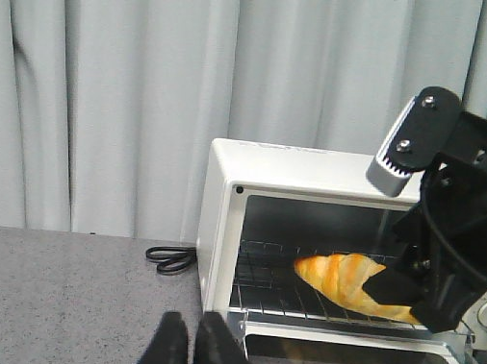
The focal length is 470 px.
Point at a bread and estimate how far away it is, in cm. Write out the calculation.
Location: (338, 276)
Edges: (350, 309), (368, 257)
Span in pixels = sqrt((368 - 350)^2 + (309 - 257)^2) = 55 px
Real span ≈ 5.9 cm
Depth = focal length * real span / span in pixels = 470 * 5.9 / 55 = 50.4 cm
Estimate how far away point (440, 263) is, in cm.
27.2
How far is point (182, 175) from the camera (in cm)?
77.7
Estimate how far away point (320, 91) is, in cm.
76.2
